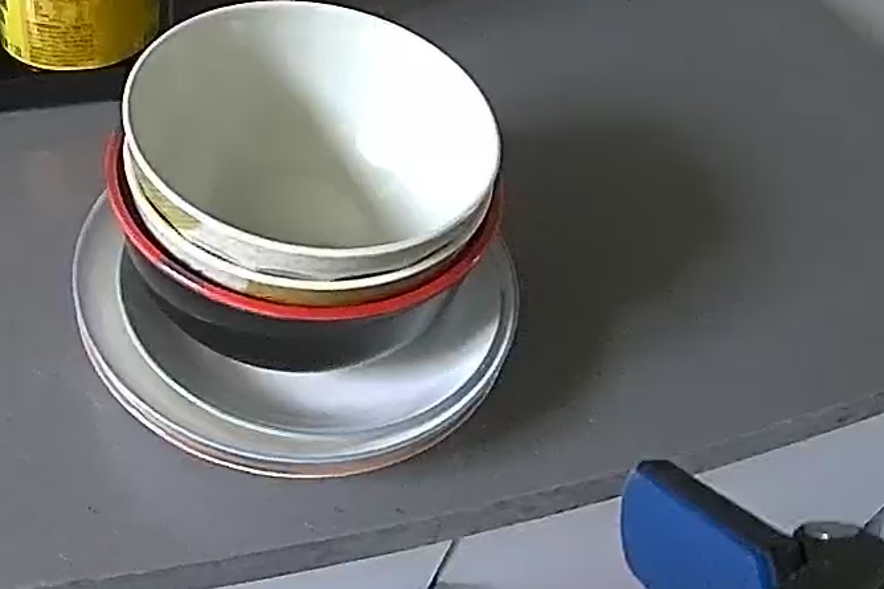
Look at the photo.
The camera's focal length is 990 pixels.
[request] Which half of a non-mirrored copy of this photo contains the part of the red-rimmed bowl at (273, 334), left or right?
[reply] left
[request] Hit the white bowl at (302, 136) sideways toward the nearest side edge of the frame. Which way is that, left or right?
[reply] left
